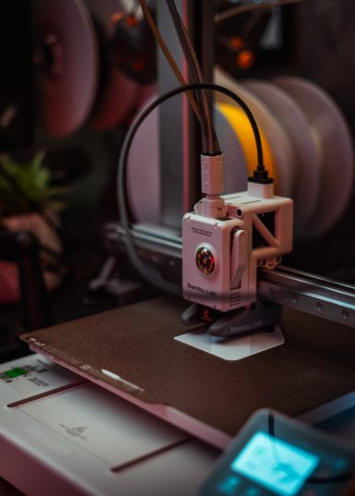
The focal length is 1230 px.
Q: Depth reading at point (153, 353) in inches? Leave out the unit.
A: 34.3
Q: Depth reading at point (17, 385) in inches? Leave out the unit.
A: 34.5
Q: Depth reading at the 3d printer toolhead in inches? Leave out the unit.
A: 33.5
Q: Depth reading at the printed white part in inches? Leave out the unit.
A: 34.8
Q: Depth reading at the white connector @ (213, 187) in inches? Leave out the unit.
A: 33.7
